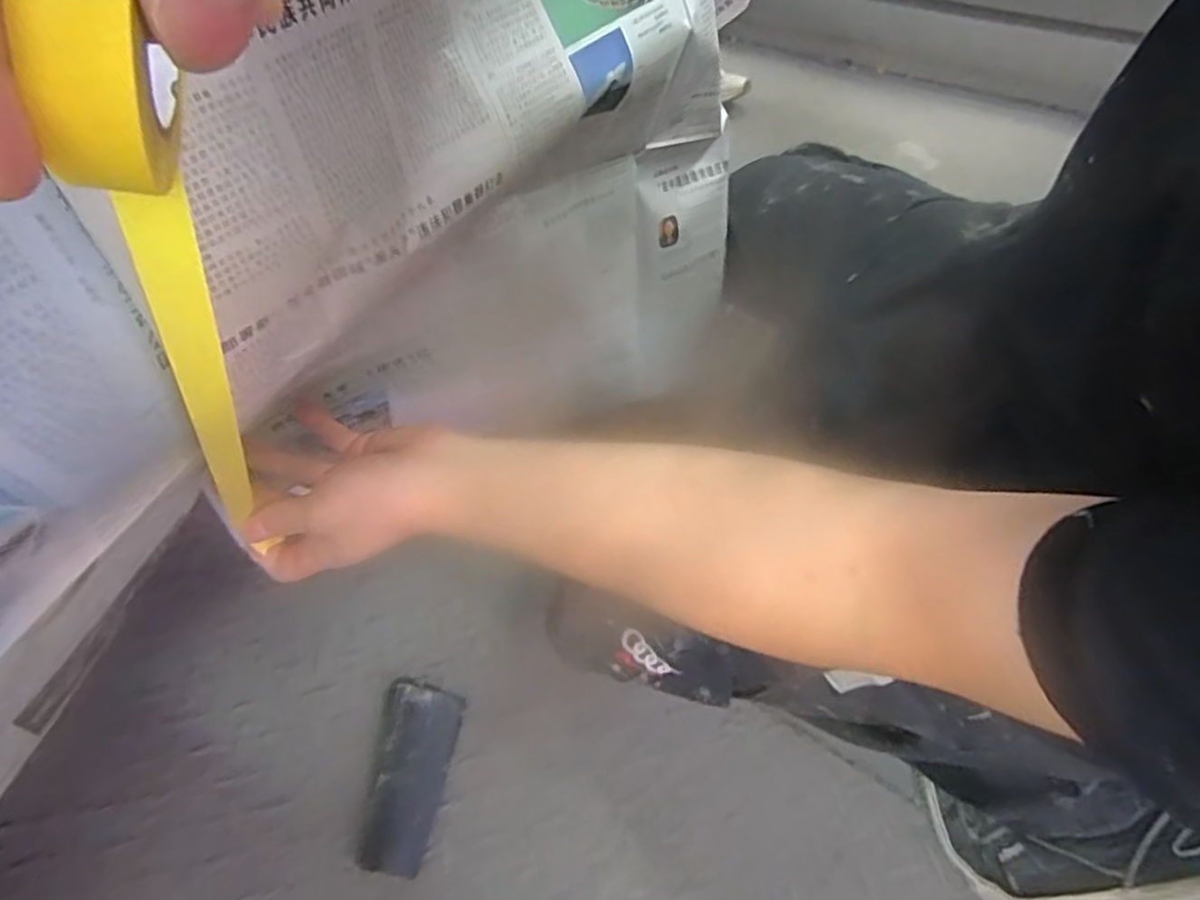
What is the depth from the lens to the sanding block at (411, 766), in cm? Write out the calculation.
Opposite edges: (430, 683), (384, 874)
True span across the line of sight ≈ 16.9 cm
Span in the image = √((430 − 384)² + (874 − 683)²) = 196 px
Focal length ≈ 680 px
Depth = focal length × true span ÷ span in the image = 680 × 16.9 ÷ 196 = 58.6 cm
